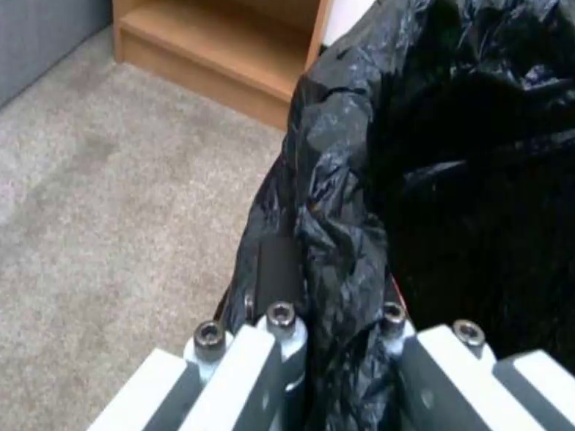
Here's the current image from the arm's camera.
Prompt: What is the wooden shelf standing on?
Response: The carpeted floor.

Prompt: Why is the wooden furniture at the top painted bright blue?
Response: It isn't blue; it's light brown.

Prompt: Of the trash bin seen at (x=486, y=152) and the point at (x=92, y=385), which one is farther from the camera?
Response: Of the point at (x=92, y=385) and the trash bin seen at (x=486, y=152), the camera is farther from the point at (x=92, y=385).

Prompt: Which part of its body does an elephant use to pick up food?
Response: An elephant uses its trunk to pick up food.

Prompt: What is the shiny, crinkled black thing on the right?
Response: A plastic trash bag.

